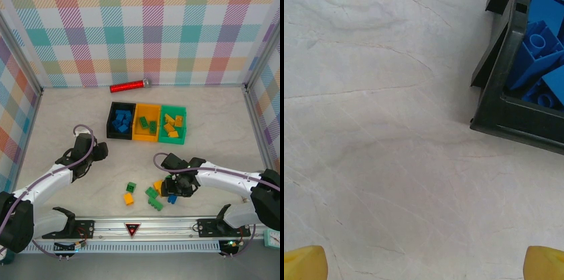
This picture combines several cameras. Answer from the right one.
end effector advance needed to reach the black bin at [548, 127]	4 inches
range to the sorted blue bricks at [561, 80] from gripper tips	7 inches
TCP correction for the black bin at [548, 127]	Right 3 inches, up 1 inch
